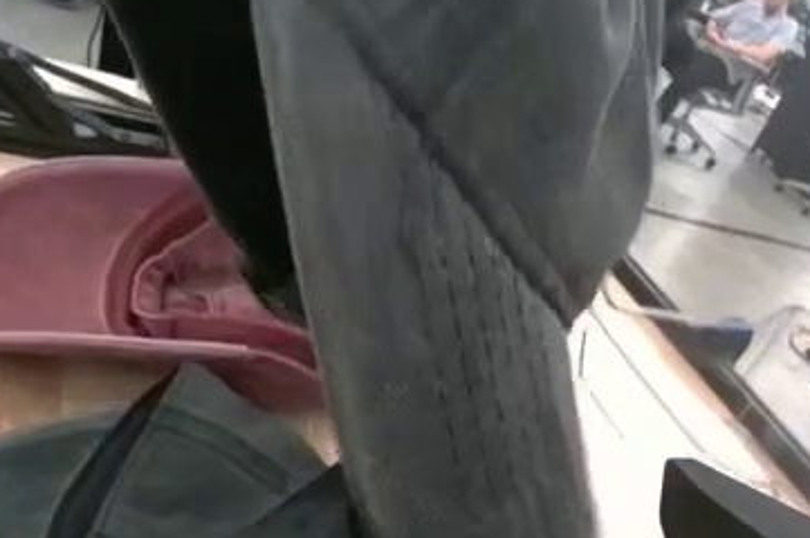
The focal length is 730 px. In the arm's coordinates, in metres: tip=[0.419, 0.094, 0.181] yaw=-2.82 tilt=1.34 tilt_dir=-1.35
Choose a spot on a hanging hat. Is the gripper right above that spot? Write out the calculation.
Hanging hat: pixel (470, 400)
Spot straight below the gripper: below the image
Gap right in the image ≈ -0.016 m
Gap up in the image ≈ -0.010 m, after correcting for the viewing angle (in raw pixels, the point is above the landing spot)
Image right, in the arm's axes = (cos(yaw), sin(yaw)) = (cos(-2.82), sin(-2.82)) = (-0.949, -0.316)
Image up, in the arm's axes = (-sin(yaw), cos(yaw)) = (0.316, -0.949)
Move = gap right * image right + gap up * image up = -0.016 * (-0.949, -0.316) + (-0.010) * (0.316, -0.949) = (0.012, 0.015) m
Goal = tip + move = (0.419, 0.094) + (0.012, 0.015) = (0.431, 0.109) m
Distance to move = sqrt(0.012^2 + 0.015^2) = 0.019 m
Lined up (within 0.02 m)? 0.019 < 0.02, so yes
